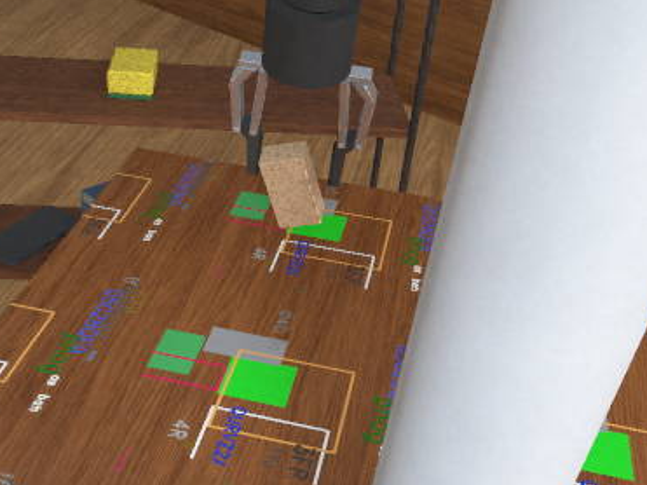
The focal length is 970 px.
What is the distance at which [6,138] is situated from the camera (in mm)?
2650

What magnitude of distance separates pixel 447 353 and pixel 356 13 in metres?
0.517

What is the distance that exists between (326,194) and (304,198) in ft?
0.770

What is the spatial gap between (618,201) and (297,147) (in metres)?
0.647

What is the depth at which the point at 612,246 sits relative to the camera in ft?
0.855

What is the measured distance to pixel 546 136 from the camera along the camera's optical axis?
0.249 meters

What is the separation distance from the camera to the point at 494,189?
0.875 ft

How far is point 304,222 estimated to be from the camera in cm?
91.9

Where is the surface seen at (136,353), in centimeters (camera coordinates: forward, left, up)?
(84.4, 16.4, -9.7)

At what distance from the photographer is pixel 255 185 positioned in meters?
1.134

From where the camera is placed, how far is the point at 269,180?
0.891 metres

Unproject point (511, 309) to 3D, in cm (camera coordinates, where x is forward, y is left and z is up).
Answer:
(28.0, -5.3, -1.9)

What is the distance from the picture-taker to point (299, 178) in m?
0.886
